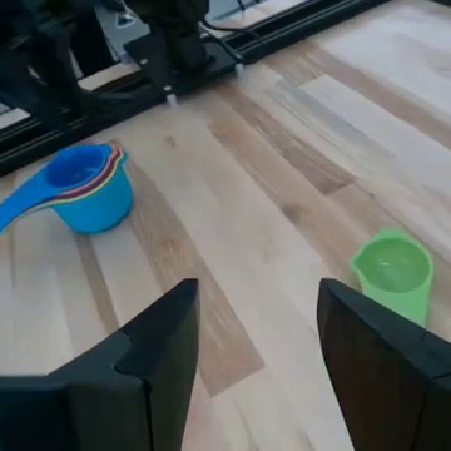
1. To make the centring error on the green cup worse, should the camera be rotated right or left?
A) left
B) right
A
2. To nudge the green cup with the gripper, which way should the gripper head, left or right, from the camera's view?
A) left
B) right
B
